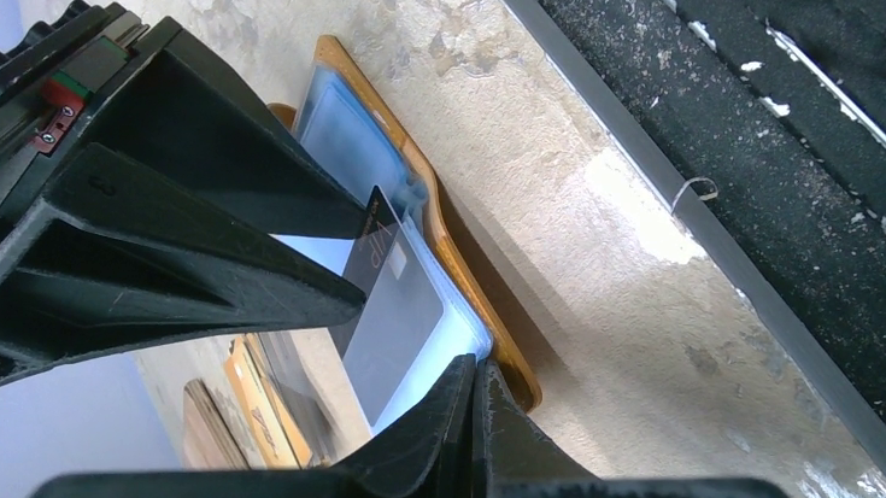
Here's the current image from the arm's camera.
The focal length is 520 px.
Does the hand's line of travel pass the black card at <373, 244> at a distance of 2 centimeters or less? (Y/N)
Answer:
N.
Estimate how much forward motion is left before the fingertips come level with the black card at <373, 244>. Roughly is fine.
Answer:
~5 centimeters.
